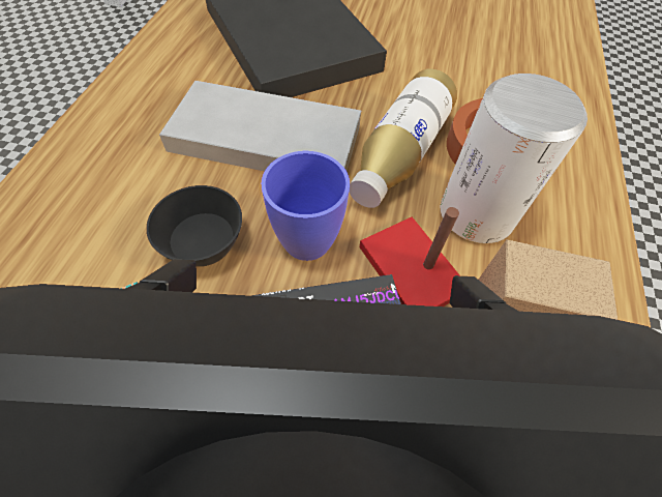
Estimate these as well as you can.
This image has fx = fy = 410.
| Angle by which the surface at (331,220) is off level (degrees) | 88 deg |
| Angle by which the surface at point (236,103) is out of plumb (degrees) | 90 deg |
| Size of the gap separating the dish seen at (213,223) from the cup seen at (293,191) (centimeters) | 2.3cm |
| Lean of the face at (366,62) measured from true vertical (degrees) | 0 deg |
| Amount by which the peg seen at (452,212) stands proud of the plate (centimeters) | 6.9cm |
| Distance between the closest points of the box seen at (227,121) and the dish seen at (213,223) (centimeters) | 5.1cm |
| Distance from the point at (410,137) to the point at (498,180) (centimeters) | 9.3cm |
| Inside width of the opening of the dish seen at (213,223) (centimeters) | 7.0cm |
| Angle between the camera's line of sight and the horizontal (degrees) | 58 deg |
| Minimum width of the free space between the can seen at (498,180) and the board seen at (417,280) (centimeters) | 2.5cm |
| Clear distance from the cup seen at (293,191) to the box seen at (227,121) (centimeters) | 3.8cm |
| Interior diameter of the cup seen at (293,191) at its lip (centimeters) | 5.6cm |
